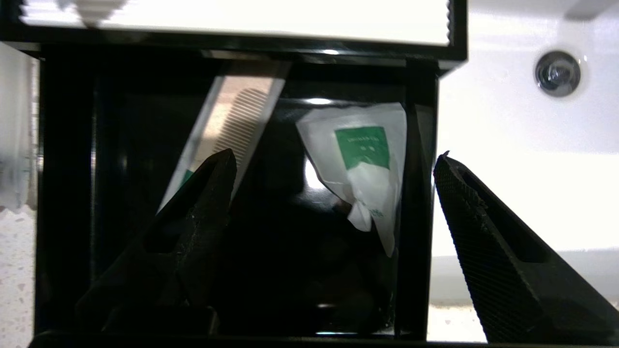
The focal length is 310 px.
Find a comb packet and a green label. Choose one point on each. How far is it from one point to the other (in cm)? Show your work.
Comb packet: pixel (237, 116), depth ~ 19.2 cm
Green label: pixel (362, 159), depth ~ 18.0 cm
Offset in the image plane ~ 8.0 cm
Depth offset = 19.2 - 18.0 = 1.2 cm
Total distance = sqrt(offset in the image plane**2 + depth offset**2) = sqrt(8.0**2 + 1.2**2) = 8.1 cm
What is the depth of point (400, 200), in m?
0.20
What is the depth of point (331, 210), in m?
0.20
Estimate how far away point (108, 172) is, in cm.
19.2
